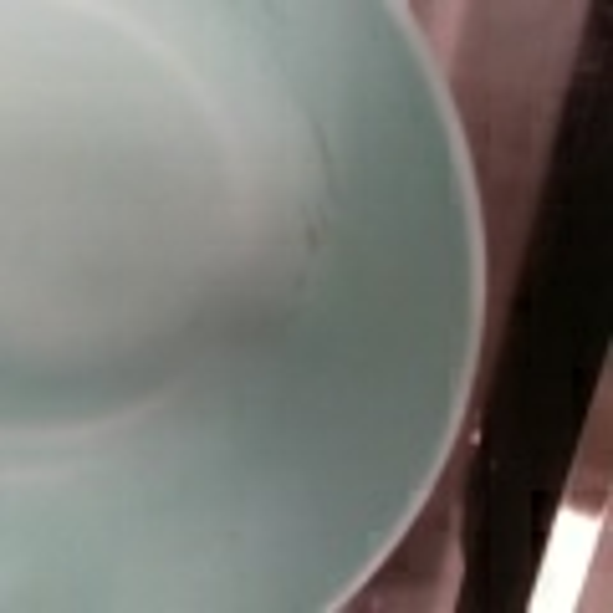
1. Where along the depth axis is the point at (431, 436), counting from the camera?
approx. 0.11 meters
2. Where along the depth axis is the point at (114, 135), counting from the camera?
approx. 0.13 meters
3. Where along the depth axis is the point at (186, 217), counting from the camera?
approx. 0.14 meters
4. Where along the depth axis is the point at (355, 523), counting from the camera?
approx. 0.12 meters
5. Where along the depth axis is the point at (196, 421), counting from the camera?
approx. 0.15 meters
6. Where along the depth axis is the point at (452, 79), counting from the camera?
approx. 0.19 meters
